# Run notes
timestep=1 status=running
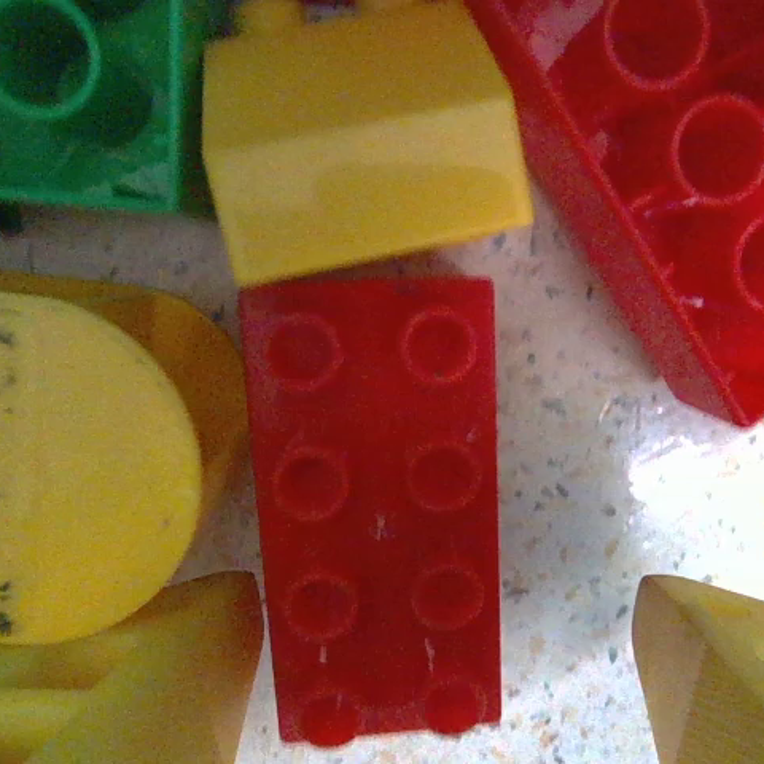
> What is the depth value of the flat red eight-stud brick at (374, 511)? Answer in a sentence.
The camera is separated from the flat red eight-stud brick at (374, 511) by 0.080 metres.
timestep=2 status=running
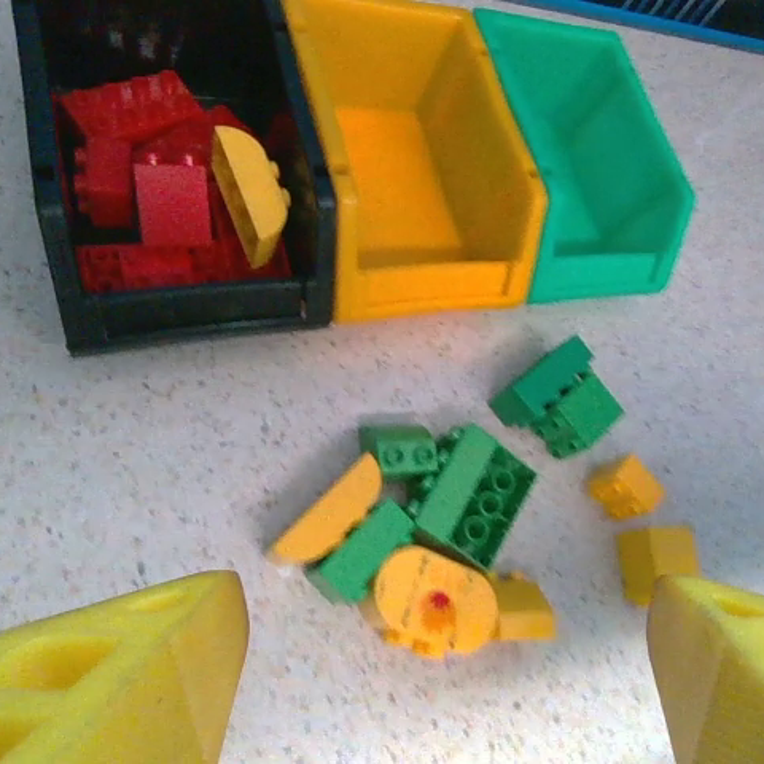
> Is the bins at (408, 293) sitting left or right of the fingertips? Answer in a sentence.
Compared with the jaws, the bins at (408, 293) are off to the left.
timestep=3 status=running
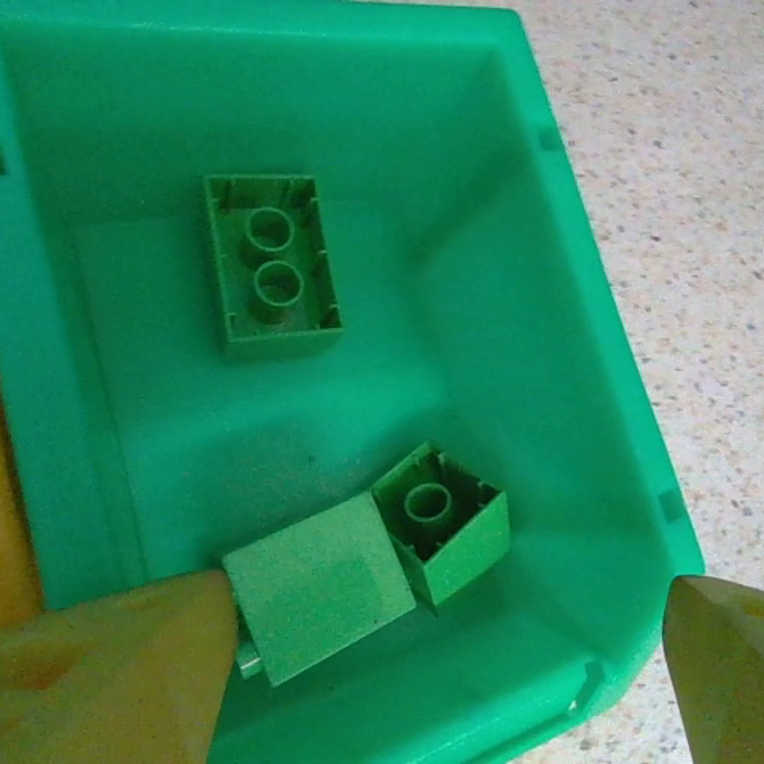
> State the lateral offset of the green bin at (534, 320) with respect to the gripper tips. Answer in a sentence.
To line the gripper up with the green bin at (534, 320), it needs to move 0.022 metres to the right.
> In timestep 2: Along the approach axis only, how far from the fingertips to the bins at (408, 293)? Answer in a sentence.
The approach-axis offset between the TCP and the bins at (408, 293) is 0.250 metres.
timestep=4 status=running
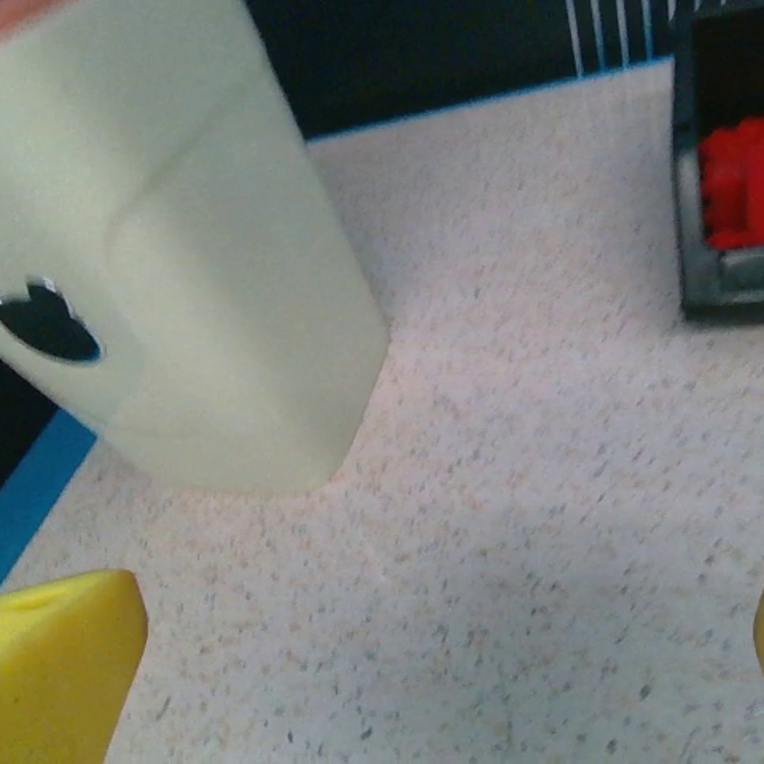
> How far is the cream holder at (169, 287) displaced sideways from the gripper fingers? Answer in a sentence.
The lateral shift required before the jaws line up with the cream holder at (169, 287) is 0.092 metres to the left.
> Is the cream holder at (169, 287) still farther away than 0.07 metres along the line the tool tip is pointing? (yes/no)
yes
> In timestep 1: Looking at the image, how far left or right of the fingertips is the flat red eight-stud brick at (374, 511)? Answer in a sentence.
Lining my fingers up with the flat red eight-stud brick at (374, 511) takes a sideways move of 0.009 metres to the left.
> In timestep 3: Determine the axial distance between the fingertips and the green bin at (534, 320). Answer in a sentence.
In the gripper's forward direction, the gap from the tips to the green bin at (534, 320) measures 0.082 metres.
